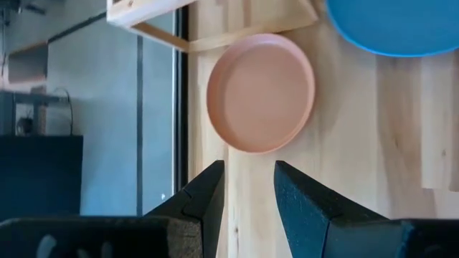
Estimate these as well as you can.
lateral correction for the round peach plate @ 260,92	right
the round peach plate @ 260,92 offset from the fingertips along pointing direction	28 centimetres
